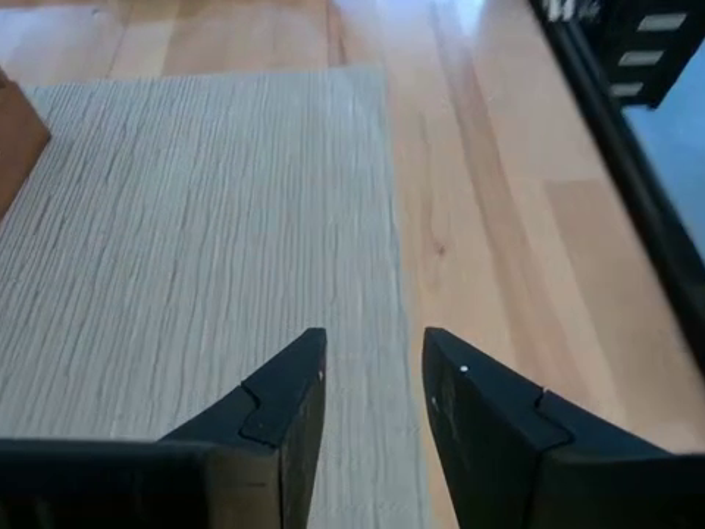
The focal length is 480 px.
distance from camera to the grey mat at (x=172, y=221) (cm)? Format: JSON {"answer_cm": 30.0}
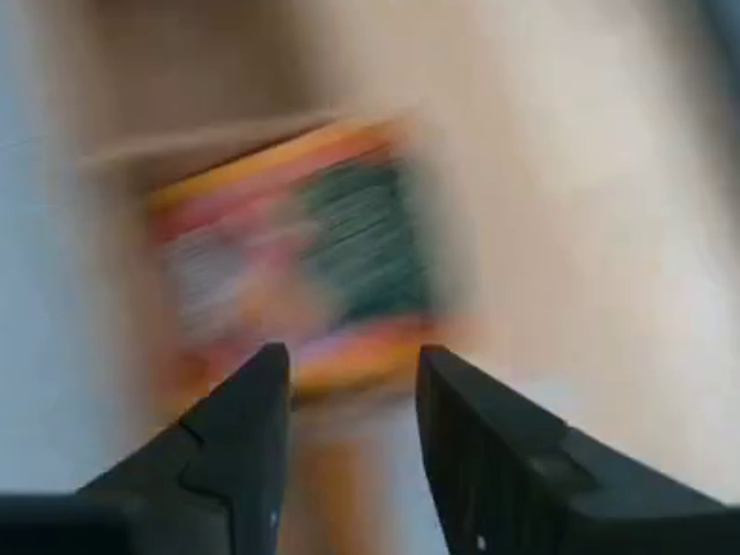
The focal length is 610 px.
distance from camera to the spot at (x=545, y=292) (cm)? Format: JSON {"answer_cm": 24.3}
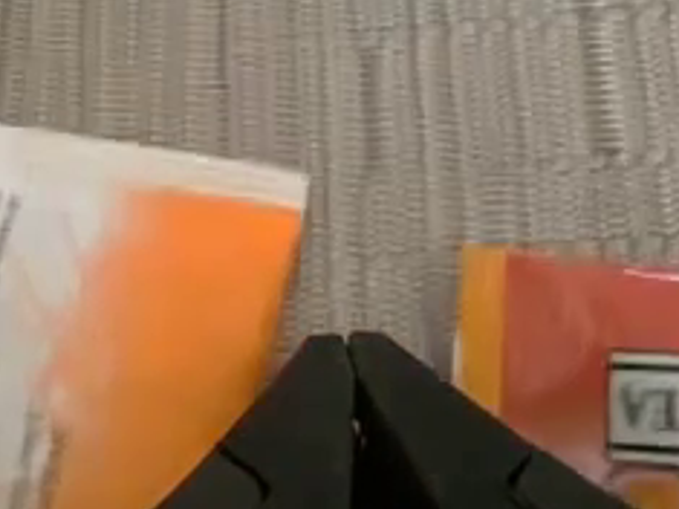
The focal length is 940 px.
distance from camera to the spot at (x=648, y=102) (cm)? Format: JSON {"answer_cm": 12.3}
